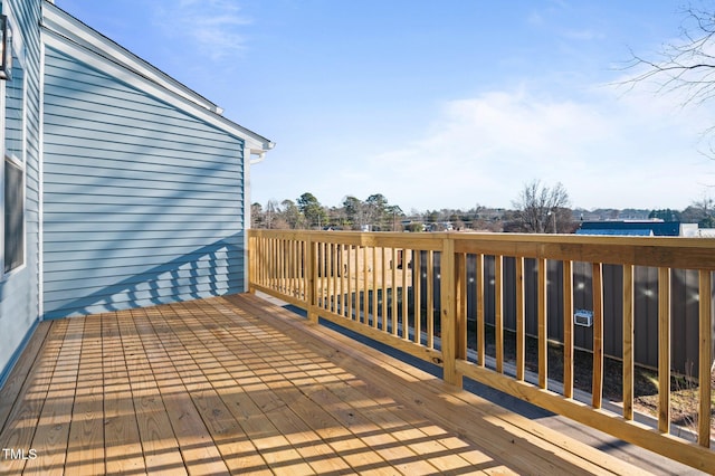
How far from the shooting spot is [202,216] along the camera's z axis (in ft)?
17.5

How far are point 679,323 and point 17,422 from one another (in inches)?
289

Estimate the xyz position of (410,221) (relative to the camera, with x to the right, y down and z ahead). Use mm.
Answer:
(4238, -1294, 30078)

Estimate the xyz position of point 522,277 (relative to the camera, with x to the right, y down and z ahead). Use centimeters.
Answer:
(86, 21, 197)

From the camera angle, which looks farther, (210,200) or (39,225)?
(210,200)

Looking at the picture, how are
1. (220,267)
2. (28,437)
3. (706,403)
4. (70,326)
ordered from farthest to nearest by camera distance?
(220,267) → (70,326) → (28,437) → (706,403)

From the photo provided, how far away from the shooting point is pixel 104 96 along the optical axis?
448cm

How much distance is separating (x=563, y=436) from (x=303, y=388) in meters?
1.43

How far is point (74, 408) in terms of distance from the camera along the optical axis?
6.89ft

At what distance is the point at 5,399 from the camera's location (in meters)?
2.23

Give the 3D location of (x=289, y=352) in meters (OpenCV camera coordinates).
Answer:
(-0.55, 0.93, 3.06)

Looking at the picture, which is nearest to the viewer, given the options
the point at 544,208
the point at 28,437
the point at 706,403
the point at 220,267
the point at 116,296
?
the point at 706,403

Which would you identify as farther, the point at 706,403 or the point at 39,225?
the point at 39,225

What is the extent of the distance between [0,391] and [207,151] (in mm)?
3746

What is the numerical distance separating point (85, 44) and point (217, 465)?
591 cm

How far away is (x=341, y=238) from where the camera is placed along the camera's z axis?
3477 millimetres

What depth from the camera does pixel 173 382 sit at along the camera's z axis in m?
2.46

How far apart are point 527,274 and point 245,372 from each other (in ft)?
19.7

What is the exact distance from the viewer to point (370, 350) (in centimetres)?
311

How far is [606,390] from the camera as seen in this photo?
5.53 m

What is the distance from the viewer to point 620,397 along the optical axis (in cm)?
524

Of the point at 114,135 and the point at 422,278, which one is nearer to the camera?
the point at 114,135

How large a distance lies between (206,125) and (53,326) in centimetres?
307
